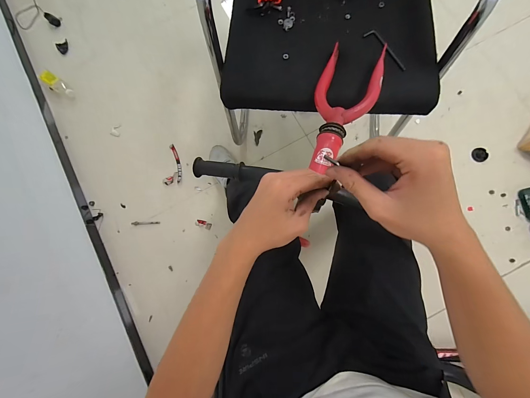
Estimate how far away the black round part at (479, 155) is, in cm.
95.8
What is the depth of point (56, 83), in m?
1.073
